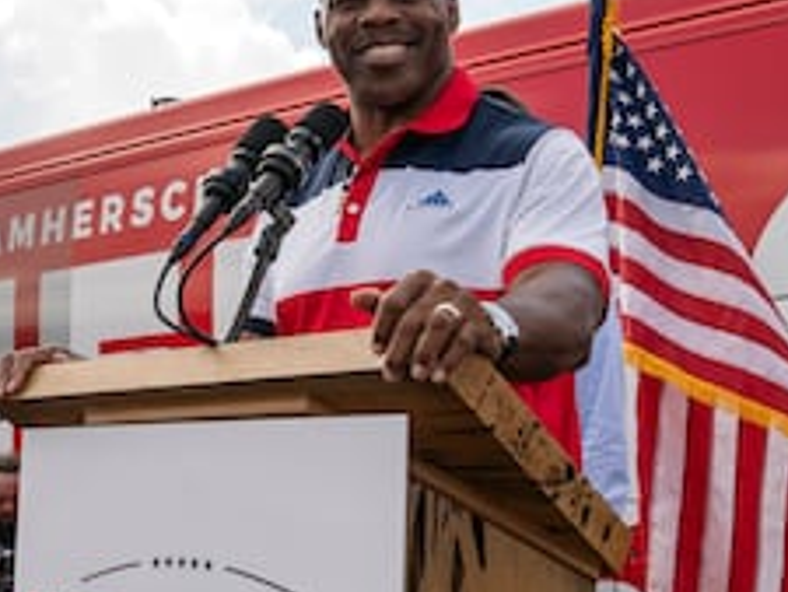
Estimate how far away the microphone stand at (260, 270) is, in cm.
170.9
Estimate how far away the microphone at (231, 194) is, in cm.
180.8
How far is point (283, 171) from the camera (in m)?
1.713
